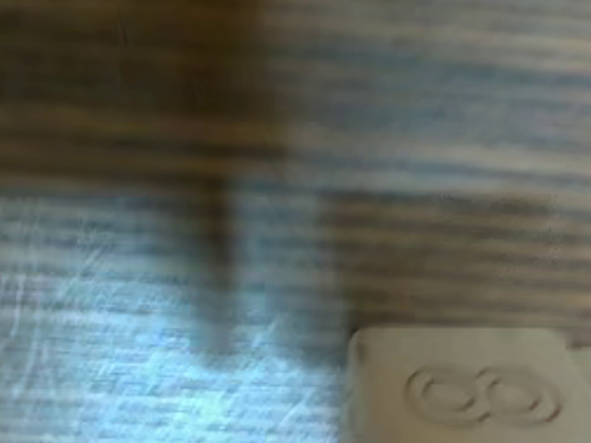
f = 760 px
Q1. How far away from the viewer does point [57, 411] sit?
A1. approx. 10.9cm

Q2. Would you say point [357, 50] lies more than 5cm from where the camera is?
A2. yes

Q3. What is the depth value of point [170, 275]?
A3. approx. 10.0cm

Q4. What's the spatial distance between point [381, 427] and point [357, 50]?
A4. approx. 4.4cm

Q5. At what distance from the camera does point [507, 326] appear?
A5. approx. 10.8cm

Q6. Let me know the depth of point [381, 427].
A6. approx. 8.9cm

